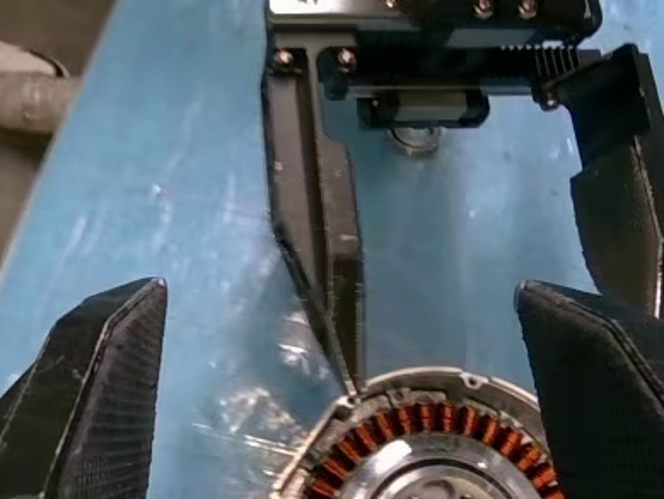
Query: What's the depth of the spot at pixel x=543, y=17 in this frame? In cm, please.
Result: Estimated at 14.1 cm.
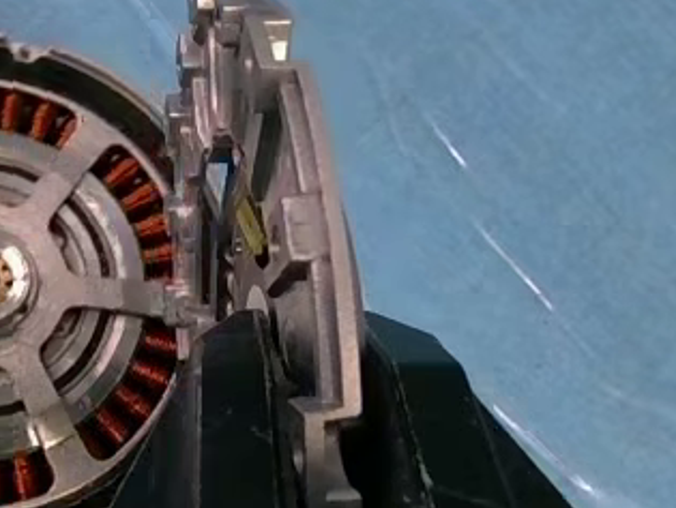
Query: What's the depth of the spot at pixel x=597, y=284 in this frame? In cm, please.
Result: Estimated at 22.8 cm.
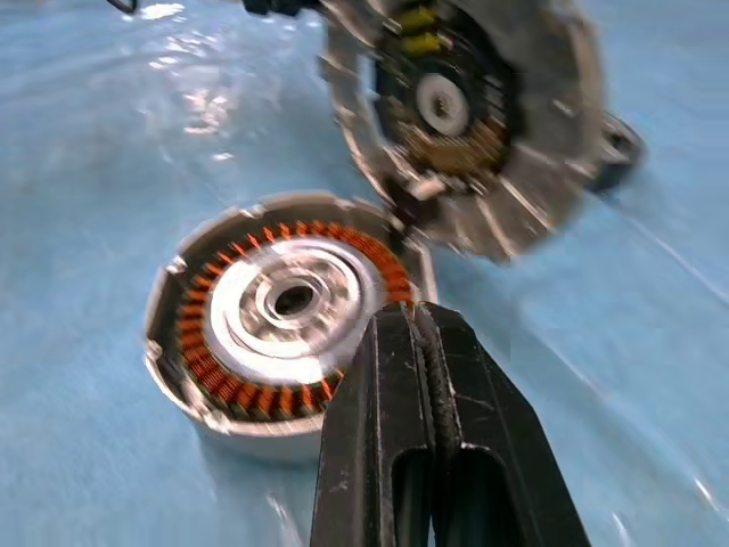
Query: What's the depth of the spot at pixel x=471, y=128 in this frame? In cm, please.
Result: Estimated at 12.1 cm.
